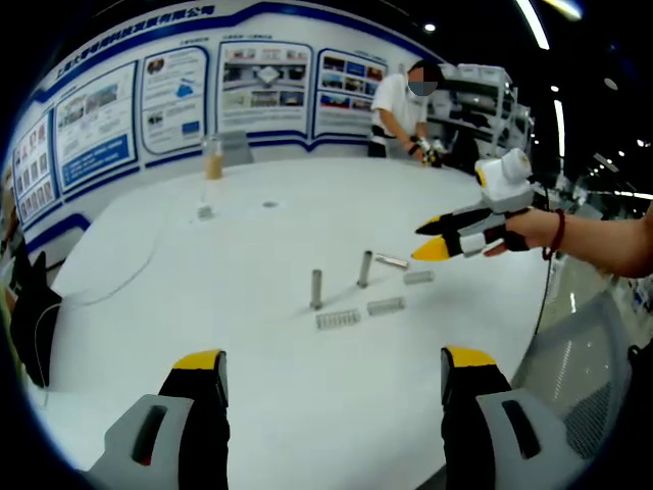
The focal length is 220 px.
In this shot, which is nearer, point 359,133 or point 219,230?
point 219,230

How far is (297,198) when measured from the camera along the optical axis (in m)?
0.582

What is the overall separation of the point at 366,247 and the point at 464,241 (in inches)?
7.83

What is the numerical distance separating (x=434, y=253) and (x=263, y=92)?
7.132 ft

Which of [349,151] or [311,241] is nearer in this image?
[311,241]

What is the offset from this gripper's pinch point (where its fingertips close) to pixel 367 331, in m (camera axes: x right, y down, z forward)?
(0.041, 0.040, 0.132)

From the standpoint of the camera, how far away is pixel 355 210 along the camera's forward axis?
0.540m

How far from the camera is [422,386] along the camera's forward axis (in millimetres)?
184

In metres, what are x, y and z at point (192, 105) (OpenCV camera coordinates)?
(-1.262, -1.315, 1.334)

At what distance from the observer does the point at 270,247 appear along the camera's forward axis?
0.380 m

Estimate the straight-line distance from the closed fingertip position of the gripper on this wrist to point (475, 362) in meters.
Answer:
0.077

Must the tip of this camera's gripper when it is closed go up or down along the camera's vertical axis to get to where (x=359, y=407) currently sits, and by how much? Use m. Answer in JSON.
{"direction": "down", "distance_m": 0.093}

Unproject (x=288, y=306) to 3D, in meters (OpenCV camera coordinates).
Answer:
(-0.056, 0.074, 0.272)

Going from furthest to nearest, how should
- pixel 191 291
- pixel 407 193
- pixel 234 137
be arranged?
pixel 234 137 → pixel 407 193 → pixel 191 291

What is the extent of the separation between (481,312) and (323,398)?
0.868 ft

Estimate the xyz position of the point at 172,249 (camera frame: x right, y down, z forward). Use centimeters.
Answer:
(-31.4, -0.1, 34.7)

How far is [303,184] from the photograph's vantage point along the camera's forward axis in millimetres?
697

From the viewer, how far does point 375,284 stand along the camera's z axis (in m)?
0.320

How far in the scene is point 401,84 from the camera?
1.158 metres

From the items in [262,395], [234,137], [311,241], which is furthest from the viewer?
[234,137]

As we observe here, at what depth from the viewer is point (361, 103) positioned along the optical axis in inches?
83.75

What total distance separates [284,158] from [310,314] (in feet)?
7.158

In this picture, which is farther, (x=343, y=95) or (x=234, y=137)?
(x=343, y=95)

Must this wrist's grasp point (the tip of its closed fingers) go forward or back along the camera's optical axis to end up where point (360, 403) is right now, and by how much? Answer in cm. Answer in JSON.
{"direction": "forward", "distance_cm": 5.5}

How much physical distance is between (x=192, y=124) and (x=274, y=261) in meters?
2.002

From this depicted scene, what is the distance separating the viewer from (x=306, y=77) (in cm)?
168.2

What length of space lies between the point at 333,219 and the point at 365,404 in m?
0.387
